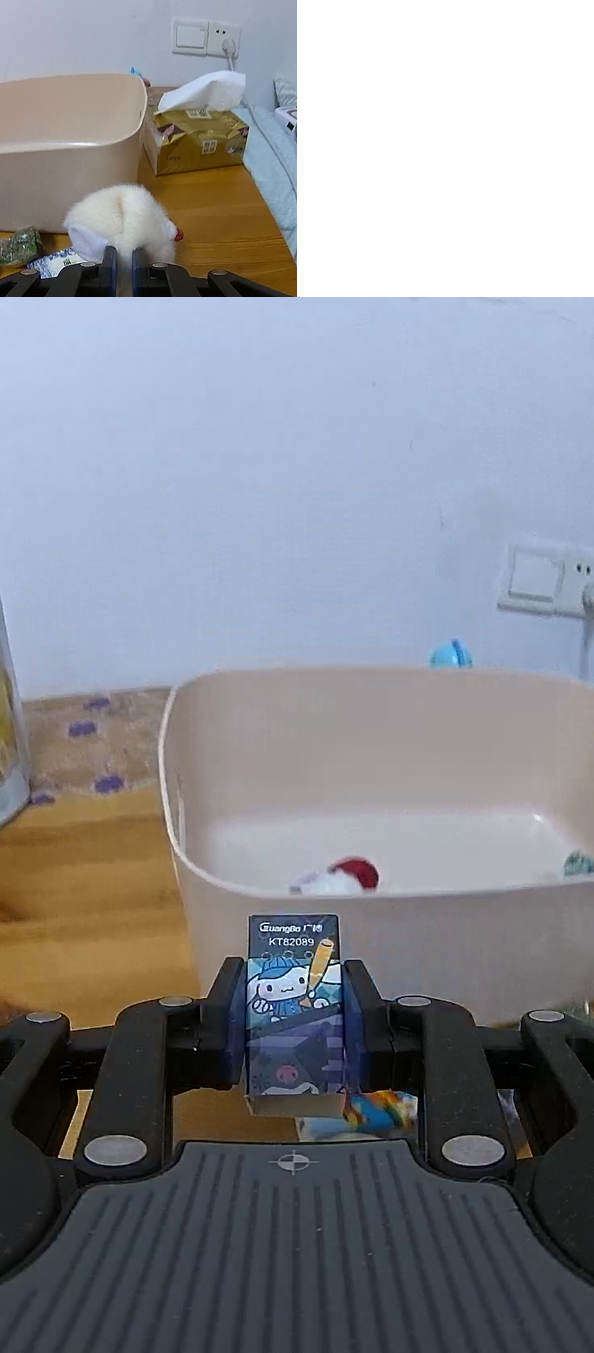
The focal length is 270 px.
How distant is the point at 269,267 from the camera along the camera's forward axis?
24.2 centimetres

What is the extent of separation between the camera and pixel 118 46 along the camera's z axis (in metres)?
0.613

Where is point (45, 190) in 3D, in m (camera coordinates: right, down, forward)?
(-0.090, 0.035, 0.222)

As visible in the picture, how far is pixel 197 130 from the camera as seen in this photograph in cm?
34.4

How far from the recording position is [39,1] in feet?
1.721

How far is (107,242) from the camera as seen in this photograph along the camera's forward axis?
132mm

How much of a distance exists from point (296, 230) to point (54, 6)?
0.649 meters

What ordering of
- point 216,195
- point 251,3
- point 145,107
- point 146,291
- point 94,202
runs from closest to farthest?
point 146,291 < point 94,202 < point 145,107 < point 216,195 < point 251,3

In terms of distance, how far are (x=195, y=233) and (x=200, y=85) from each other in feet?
0.633

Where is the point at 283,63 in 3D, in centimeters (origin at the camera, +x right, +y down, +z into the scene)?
(37.7, -25.0, 67.1)

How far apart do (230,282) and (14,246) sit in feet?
0.699

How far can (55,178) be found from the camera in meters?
0.214

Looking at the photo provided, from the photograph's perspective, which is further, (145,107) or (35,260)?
(145,107)

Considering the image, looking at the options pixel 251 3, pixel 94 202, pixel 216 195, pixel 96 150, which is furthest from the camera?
pixel 251 3

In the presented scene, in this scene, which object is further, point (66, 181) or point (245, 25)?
point (245, 25)

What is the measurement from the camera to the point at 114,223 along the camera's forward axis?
140 mm

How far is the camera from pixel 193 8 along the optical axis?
0.581 meters

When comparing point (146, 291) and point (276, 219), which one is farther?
point (276, 219)

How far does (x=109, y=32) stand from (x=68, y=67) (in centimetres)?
13.1

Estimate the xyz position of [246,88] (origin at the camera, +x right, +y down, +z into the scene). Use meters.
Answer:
(0.272, -0.171, 0.706)

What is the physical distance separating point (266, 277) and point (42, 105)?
374mm

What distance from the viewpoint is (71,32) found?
0.578 metres

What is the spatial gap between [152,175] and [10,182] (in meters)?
0.198
